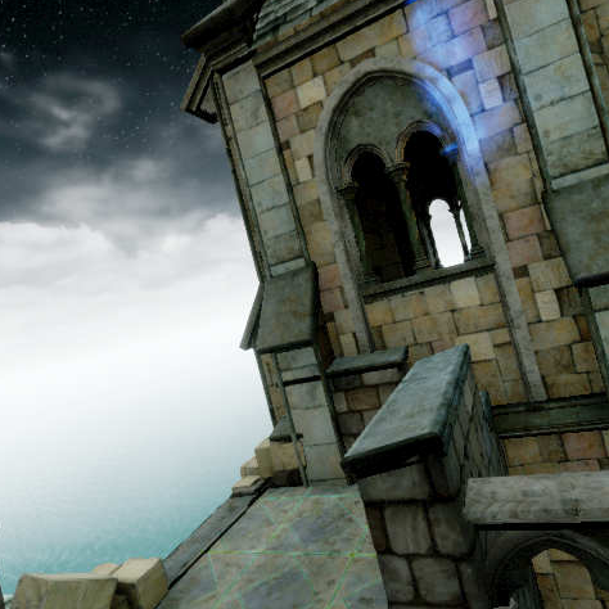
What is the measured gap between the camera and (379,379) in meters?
5.64

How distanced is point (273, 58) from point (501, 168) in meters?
3.78

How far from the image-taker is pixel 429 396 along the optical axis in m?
3.19

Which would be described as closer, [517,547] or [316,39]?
[517,547]

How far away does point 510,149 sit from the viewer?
5.08 meters

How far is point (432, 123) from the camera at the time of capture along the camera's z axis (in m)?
5.48

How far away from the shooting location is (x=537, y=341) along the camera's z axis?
518 centimetres

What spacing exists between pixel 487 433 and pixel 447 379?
1.48 metres

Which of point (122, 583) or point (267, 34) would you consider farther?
point (267, 34)

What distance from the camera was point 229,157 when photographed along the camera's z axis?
781 centimetres

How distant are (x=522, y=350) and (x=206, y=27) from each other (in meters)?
6.34

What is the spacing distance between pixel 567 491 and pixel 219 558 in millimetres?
4179

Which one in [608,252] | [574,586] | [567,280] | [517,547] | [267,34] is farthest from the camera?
[267,34]

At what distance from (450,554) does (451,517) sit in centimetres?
24

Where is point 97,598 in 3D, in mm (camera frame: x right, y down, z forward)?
(-1885, 2677, 3949)

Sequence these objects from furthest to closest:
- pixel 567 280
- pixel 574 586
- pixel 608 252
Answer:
pixel 574 586 > pixel 567 280 > pixel 608 252

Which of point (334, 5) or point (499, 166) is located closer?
point (499, 166)

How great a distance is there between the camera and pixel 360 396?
5802 mm

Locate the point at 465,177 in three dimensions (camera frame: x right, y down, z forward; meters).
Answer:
(2.19, -1.72, 5.40)

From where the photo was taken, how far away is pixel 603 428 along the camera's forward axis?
4966 mm

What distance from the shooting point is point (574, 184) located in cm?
478

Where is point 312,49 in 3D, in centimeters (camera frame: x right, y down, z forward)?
(13, -376, 594)

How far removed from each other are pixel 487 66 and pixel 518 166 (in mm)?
1357
